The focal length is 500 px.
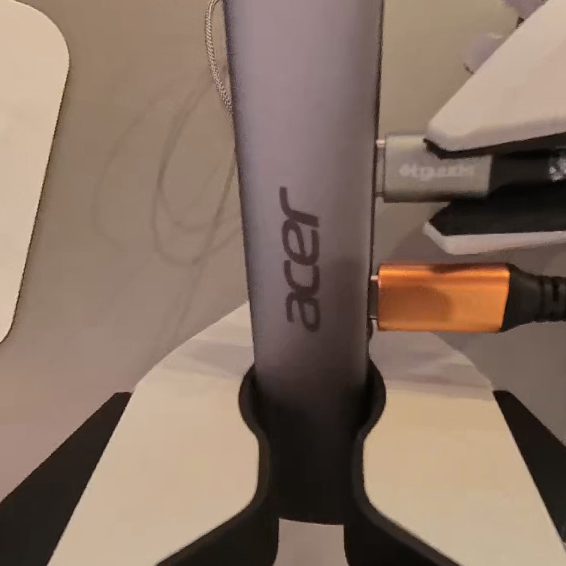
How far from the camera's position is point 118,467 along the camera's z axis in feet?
0.249

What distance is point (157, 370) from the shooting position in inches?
3.87

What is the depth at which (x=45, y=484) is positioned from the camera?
0.074 m

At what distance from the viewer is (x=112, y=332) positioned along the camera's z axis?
1.154 feet

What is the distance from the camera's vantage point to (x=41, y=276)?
0.345 meters

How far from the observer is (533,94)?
64 mm

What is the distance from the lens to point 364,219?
0.245 ft

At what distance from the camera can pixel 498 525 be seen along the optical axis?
0.207 feet

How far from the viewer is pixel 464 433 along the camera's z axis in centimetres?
7.9
